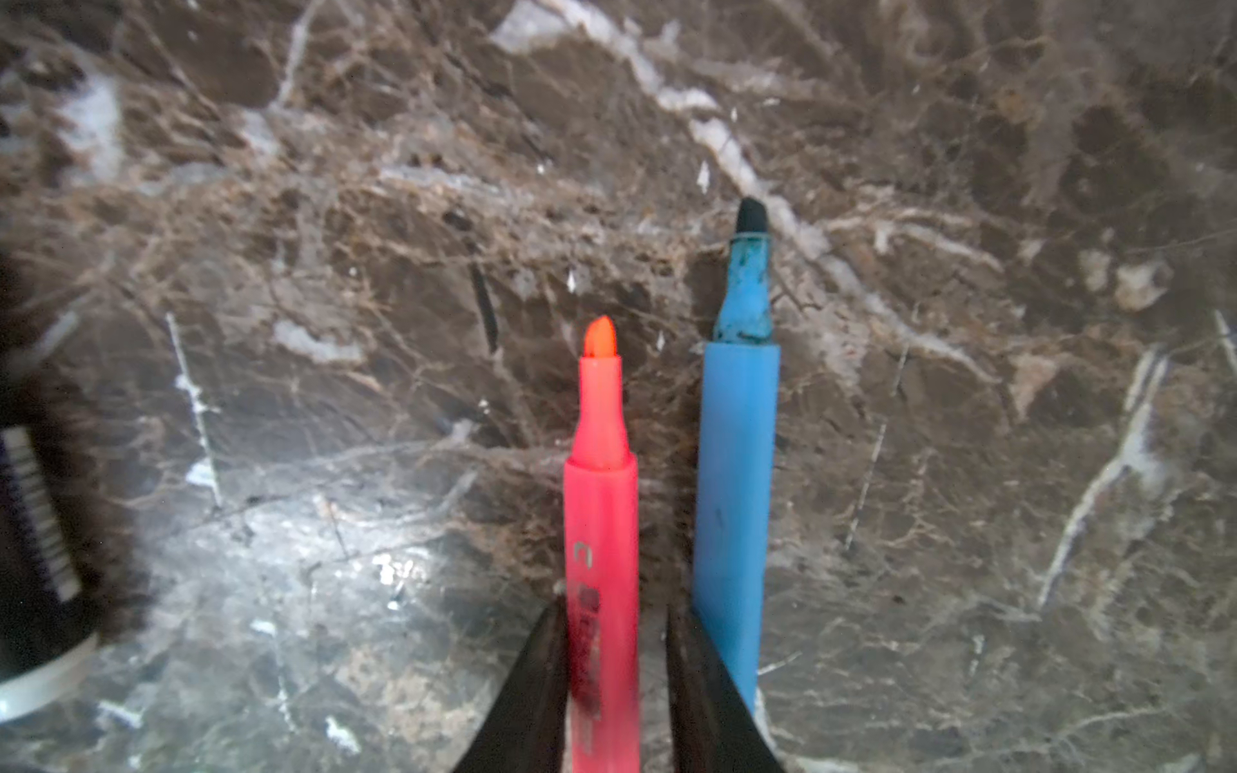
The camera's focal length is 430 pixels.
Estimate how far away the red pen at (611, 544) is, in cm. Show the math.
Physical span ≈ 1.4 cm
Edge pixels: (565, 545), (637, 544)
Span in pixels = √((637 − 565)² + (545 − 544)²) = 72 px
Depth = focal length × physical span ÷ span in pixels = 430 × 1.4 ÷ 72 = 8.4 cm
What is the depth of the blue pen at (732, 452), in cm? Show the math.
Physical span ≈ 1.4 cm
Edge pixels: (698, 451), (772, 455)
Span in pixels = √((772 − 698)² + (455 − 451)²) = 74 px
Depth = focal length × physical span ÷ span in pixels = 430 × 1.4 ÷ 74 = 8.1 cm
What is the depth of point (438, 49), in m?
0.079
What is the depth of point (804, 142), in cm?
9.1
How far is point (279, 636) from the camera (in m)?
0.090
